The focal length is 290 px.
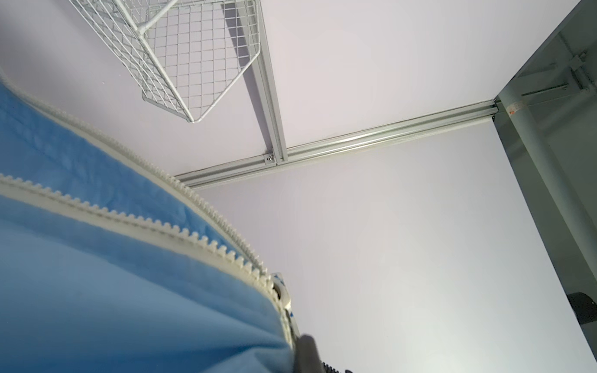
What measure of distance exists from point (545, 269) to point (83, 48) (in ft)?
3.129

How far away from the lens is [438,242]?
0.702 meters

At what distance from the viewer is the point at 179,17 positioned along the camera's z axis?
0.366 metres

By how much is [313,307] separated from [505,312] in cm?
41.4

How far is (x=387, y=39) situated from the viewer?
488 mm

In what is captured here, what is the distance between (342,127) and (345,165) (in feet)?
0.316

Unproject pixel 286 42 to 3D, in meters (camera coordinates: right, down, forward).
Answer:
(-0.020, -0.201, 0.440)

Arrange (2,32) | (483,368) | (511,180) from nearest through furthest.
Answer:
1. (2,32)
2. (483,368)
3. (511,180)

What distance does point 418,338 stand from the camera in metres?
0.649

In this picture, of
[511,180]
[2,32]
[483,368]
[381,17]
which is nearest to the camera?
[2,32]

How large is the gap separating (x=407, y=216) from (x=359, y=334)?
10.88 inches

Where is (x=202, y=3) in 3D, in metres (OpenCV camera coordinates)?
(-0.109, -0.192, 0.323)

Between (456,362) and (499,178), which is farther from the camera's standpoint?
(499,178)

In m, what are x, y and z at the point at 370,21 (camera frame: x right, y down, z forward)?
(0.106, -0.230, 0.448)

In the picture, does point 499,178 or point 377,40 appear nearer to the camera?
point 377,40

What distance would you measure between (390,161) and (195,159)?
48.2cm

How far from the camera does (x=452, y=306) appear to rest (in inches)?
26.22

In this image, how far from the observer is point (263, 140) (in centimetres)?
68.2

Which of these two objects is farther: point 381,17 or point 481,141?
point 481,141

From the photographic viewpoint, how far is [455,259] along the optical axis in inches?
27.23

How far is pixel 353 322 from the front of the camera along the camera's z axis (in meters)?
0.658

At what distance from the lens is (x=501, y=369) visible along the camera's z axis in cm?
63.2
